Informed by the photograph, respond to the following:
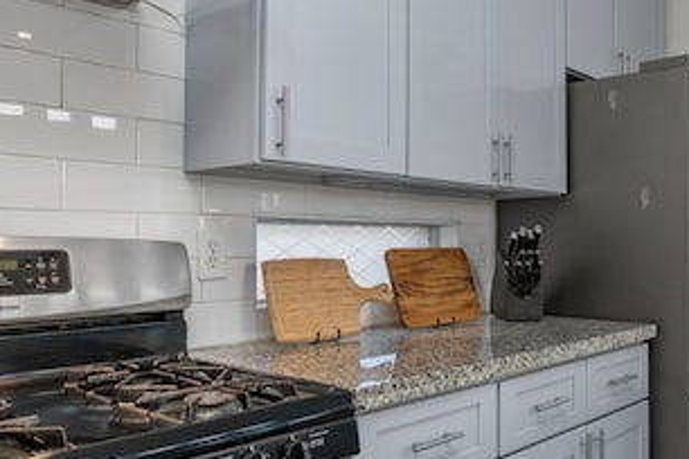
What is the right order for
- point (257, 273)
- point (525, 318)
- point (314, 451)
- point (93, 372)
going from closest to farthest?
point (314, 451), point (93, 372), point (257, 273), point (525, 318)

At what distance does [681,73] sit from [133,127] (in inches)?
63.2

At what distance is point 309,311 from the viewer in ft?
6.33

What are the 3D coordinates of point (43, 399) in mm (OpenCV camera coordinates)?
(-515, 299, 1351)

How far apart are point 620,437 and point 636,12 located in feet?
5.80

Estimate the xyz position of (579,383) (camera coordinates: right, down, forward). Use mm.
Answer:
(636, 417, 1887)

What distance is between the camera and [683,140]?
2169mm

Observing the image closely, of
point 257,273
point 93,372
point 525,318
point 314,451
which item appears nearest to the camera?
point 314,451

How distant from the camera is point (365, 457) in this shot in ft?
4.38

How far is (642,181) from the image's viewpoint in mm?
2283

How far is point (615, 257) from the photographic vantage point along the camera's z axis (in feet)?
7.70

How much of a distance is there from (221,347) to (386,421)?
1.95 ft

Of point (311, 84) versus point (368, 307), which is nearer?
point (311, 84)

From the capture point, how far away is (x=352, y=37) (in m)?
1.79

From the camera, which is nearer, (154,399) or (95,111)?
(154,399)

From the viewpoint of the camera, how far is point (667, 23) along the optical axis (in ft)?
10.1

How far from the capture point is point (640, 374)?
216cm

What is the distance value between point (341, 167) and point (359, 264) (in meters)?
0.56

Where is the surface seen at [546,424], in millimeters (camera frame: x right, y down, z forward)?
(505, 488, 1756)

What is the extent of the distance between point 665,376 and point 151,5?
1795 millimetres

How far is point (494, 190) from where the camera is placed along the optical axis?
2345 millimetres

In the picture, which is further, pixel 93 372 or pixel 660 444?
pixel 660 444

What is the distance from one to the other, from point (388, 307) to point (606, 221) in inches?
31.6
